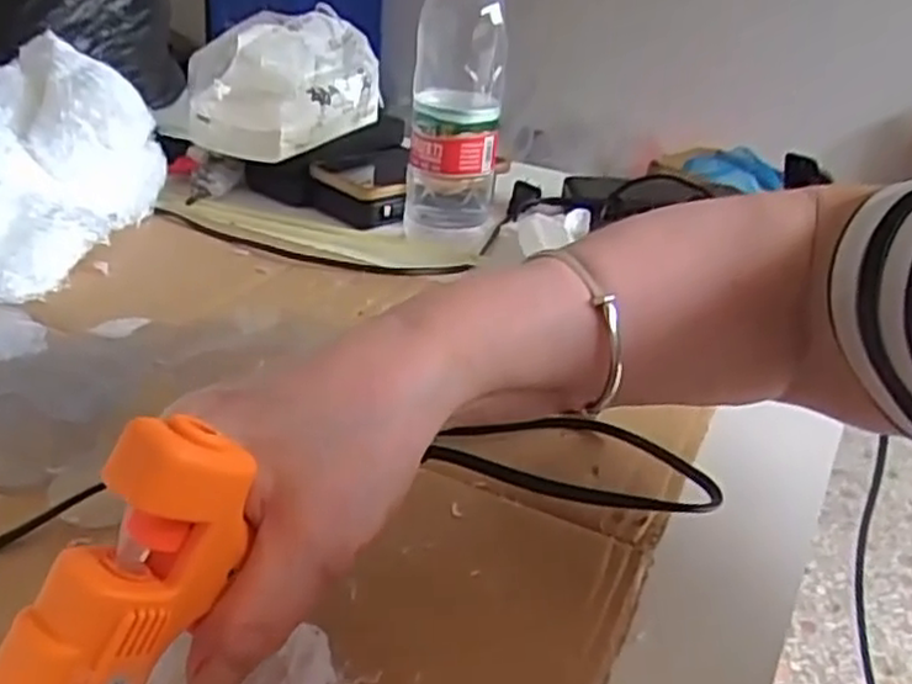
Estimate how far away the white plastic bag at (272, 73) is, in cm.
67.0
